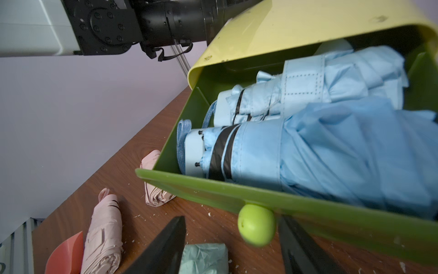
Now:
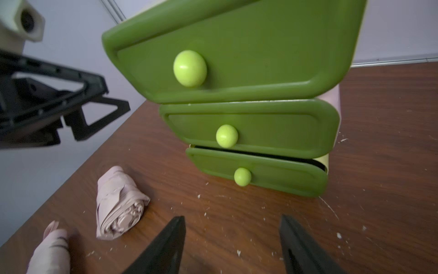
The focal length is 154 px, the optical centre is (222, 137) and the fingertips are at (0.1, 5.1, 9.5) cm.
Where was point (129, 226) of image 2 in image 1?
[169, 199]
